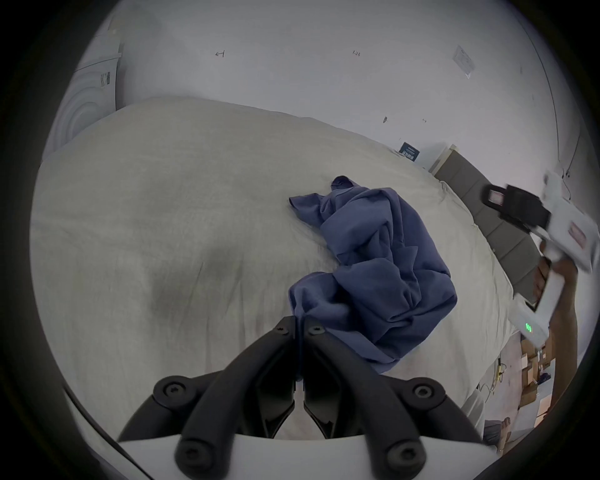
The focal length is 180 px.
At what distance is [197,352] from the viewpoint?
0.404ft

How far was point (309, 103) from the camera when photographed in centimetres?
75.8

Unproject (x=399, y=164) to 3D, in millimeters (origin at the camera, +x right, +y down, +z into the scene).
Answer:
(507, -392, 765)

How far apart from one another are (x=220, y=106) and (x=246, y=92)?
0.22 metres

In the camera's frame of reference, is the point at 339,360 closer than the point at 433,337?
Yes

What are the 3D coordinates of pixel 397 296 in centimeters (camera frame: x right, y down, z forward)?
(9.1, 5.2, 14.5)

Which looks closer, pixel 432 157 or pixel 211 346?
pixel 211 346

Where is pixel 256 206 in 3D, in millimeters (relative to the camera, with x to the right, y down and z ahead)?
(-64, -50, 253)

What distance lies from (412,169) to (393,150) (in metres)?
0.24

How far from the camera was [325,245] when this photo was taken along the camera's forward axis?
253 millimetres

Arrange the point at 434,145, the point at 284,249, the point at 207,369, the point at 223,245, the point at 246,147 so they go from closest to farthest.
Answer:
1. the point at 207,369
2. the point at 223,245
3. the point at 284,249
4. the point at 246,147
5. the point at 434,145

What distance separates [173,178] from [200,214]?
10.0 centimetres

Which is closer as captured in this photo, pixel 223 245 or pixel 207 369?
pixel 207 369

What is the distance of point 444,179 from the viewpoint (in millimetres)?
952

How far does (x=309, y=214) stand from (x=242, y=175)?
139mm

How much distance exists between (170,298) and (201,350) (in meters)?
0.06

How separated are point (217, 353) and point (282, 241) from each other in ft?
0.50

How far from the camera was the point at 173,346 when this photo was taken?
4.59 inches

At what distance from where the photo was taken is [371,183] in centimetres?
44.9

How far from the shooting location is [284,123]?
57.7 centimetres

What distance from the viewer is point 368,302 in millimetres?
155

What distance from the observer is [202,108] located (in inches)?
19.60

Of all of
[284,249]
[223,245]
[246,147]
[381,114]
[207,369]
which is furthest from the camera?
[381,114]
